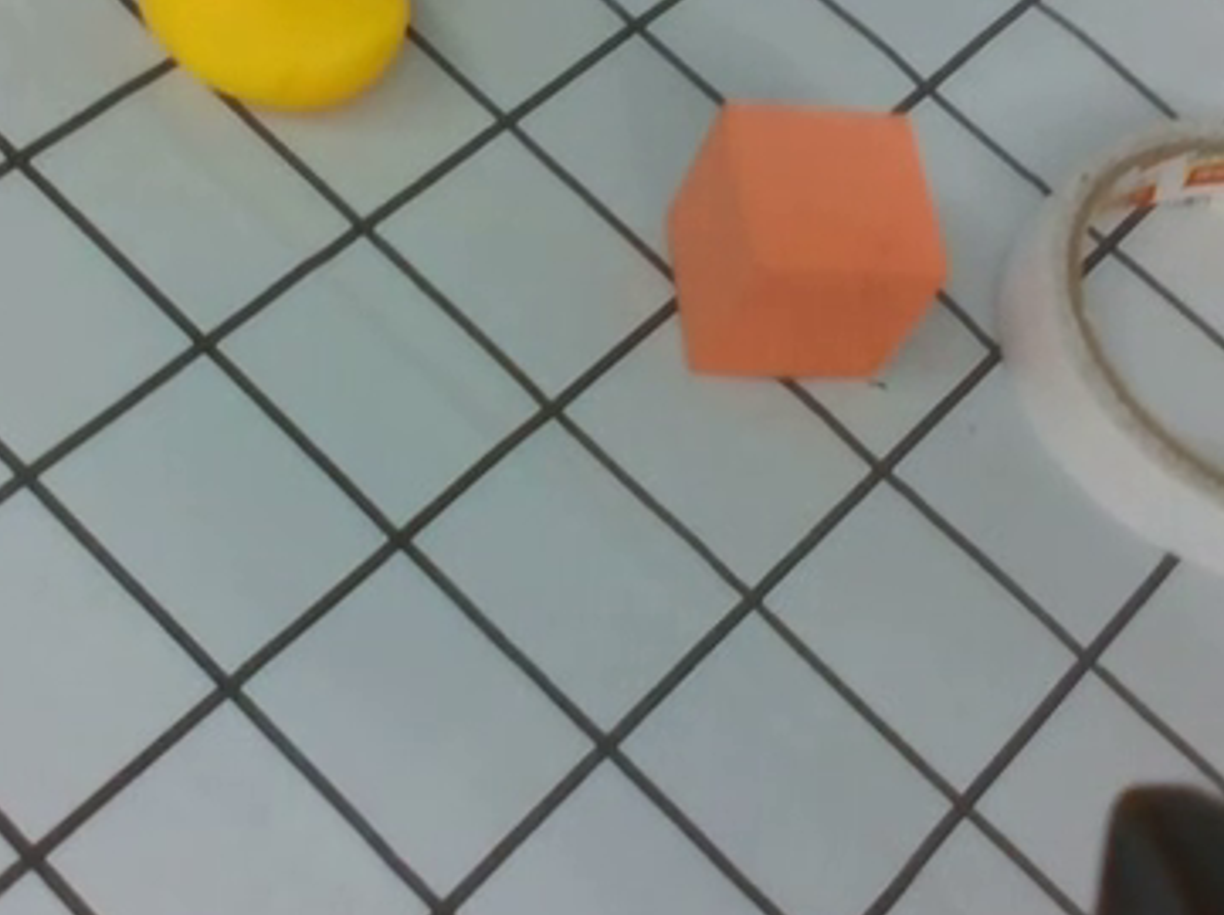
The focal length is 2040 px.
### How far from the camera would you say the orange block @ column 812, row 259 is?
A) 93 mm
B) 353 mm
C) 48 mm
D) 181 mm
B

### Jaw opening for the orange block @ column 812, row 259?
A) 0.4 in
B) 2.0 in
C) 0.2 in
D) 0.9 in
B

